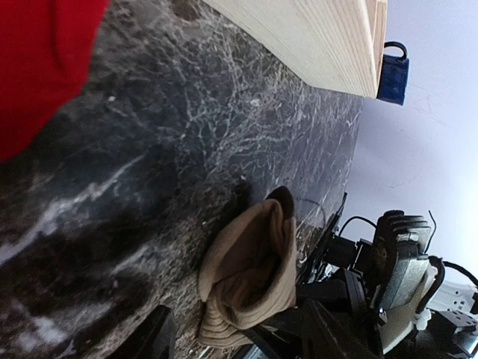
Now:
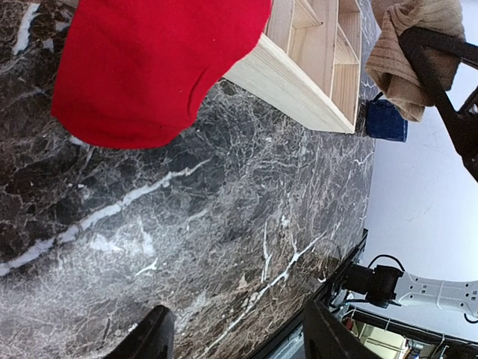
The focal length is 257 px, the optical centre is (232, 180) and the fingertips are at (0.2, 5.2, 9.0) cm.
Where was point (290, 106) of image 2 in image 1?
[297, 49]
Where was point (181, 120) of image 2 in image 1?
[42, 84]
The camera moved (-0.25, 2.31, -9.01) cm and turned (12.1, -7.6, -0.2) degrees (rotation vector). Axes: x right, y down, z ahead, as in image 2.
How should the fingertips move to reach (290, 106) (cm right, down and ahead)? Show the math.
Same point in image 1: (297, 49)
Lens distortion: noticeable, but triangulation still works here
With the camera's turn undone = (297, 49) rotated by (-12.1, 7.6, 0.2) degrees = (328, 108)
Shift in x = 328 - 290 = 38 px
Pixels from centre = 328 - 232 = 96 px
Depth = (focal length × move right - pixels from centre × move ahead) / shift = (257 × (-0.25) - 96 × (-9.01)) / 38 = (-64.25 - (-864.96)) / 38 = 800.71 / 38 = 21.1 cm
Right of the camera ≈ 5.0 cm
Down from the camera ≈ -6.4 cm
Offset = (right, down, depth) - fingertips = (5.0, -6.4, 21.1) - (0.2, 5.2, 9.0) = (4.8, -11.6, 12.1) cm
Between the fingers? no
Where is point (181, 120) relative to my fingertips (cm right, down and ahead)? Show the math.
Same point in image 1: (42, 84)
Lens distortion: too large to triangulate
Estimated depth ≈ 13.0 cm
Right of the camera ≈ -2.7 cm
Down from the camera ≈ -3.2 cm
Offset = (right, down, depth) - fingertips = (-2.7, -3.2, 13.0) - (0.2, 5.2, 9.0) = (-2.9, -8.4, 4.0) cm
Between the fingers? no
